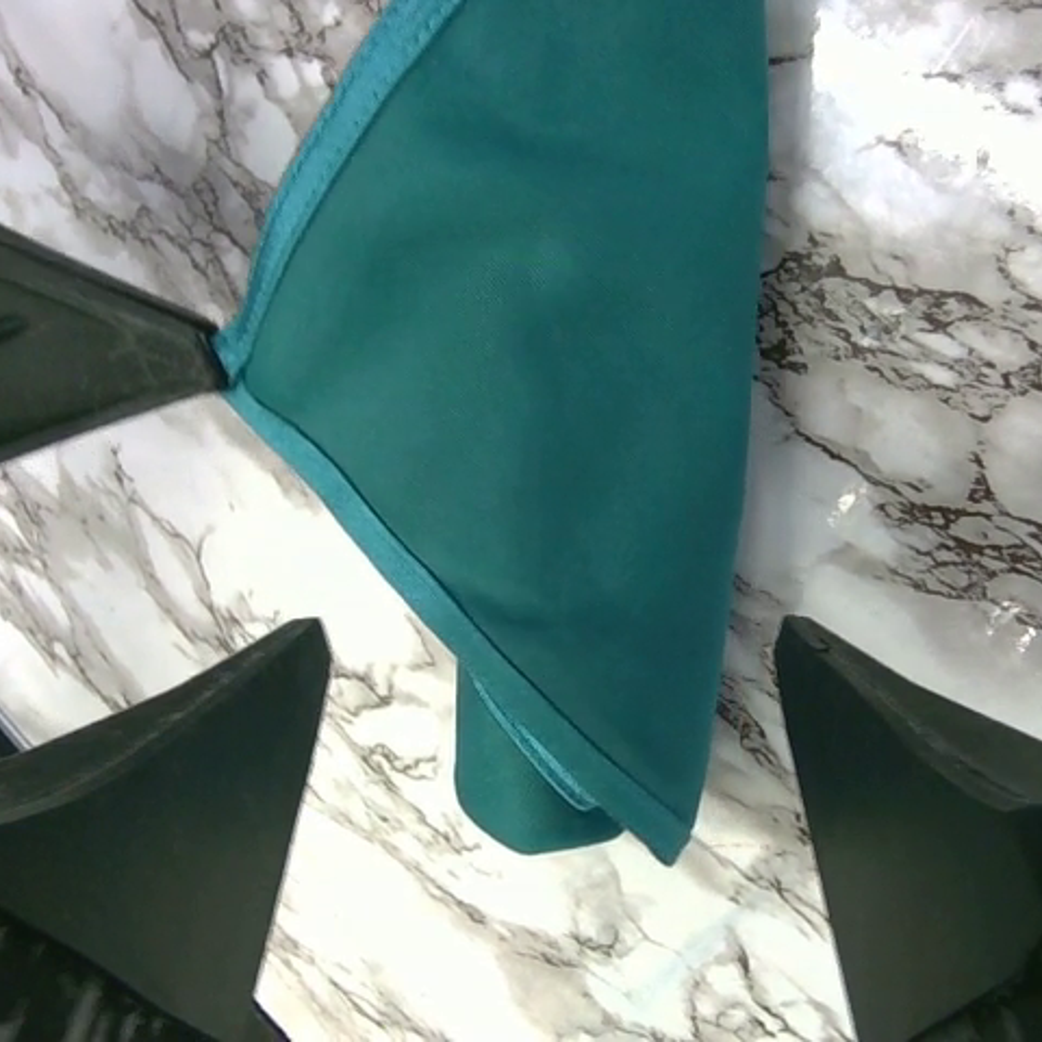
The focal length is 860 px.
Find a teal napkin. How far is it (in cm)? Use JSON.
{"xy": [493, 335], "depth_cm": 15.4}
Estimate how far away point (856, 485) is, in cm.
17.6
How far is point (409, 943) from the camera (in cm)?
31.3
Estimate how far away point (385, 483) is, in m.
0.166
